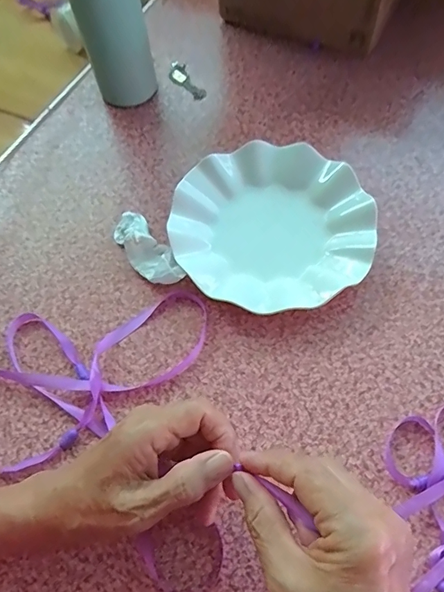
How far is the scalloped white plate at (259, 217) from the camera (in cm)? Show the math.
Edge pixels: (167, 226), (376, 226)
Physical size ≈ 19.6 cm
Size in pixels = 376 - 167 = 209 px
Focal length ≈ 420 px
Distance = focal length * physical size / size in pixels = 420 * 19.6 / 209 = 39.4 cm
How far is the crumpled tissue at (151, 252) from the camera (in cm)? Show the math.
Edge pixels: (121, 214), (178, 281)
Physical size ≈ 8.2 cm
Size in pixels = sqrt((178 - 121)^2 + (281 - 214)^2) = 88 px
Distance = focal length * physical size / size in pixels = 420 * 8.2 / 88 = 39.1 cm
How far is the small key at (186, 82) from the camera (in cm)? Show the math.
Edge pixels: (172, 62), (201, 99)
Physical size ≈ 5.6 cm
Size in pixels = sqrt((201 - 172)^2 + (99 - 62)^2) = 47 px
Distance = focal length * physical size / size in pixels = 420 * 5.6 / 47 = 50.0 cm
